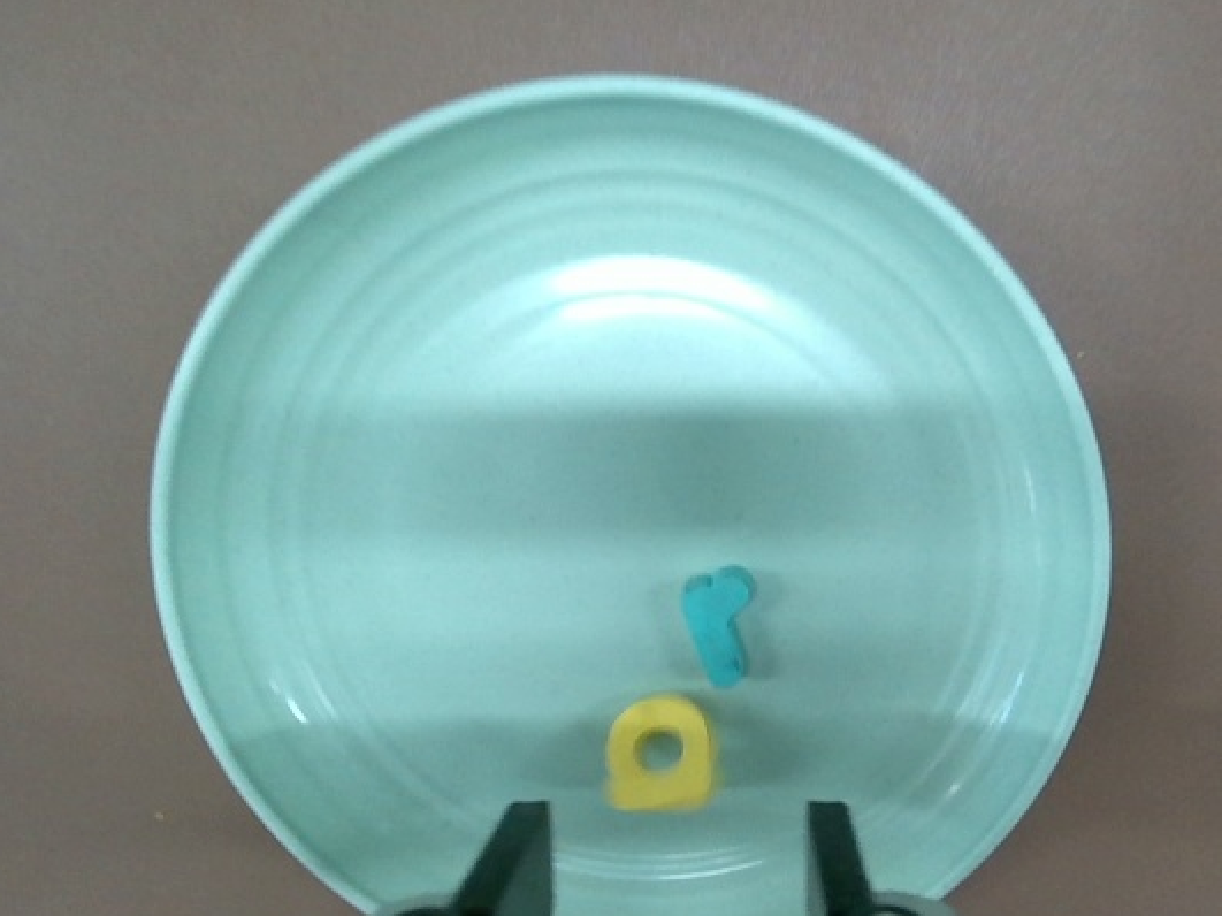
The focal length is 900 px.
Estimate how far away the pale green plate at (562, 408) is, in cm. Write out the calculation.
Actual span ≈ 19.6 cm
Edge pixels: (186, 344), (1076, 722)
Span in the image = √((1076 - 186)² + (722 - 344)²) = 967 px
Distance from the camera = focal length × actual span / span in the image = 900 × 19.6 / 967 = 18.2 cm
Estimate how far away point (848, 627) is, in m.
0.206
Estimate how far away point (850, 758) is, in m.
0.211
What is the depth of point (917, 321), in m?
0.184
